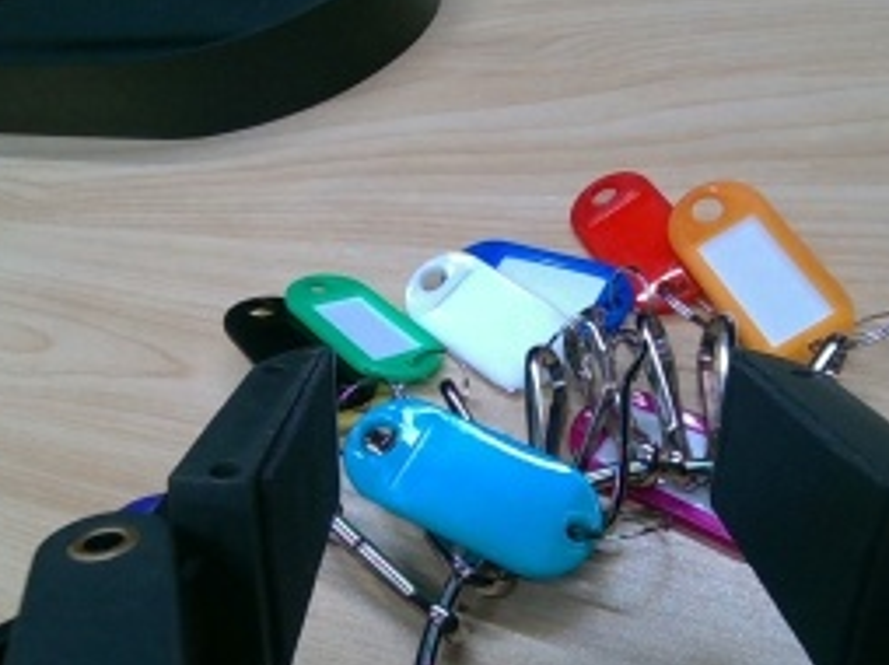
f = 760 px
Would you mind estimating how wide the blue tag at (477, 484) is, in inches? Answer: 0.8 inches
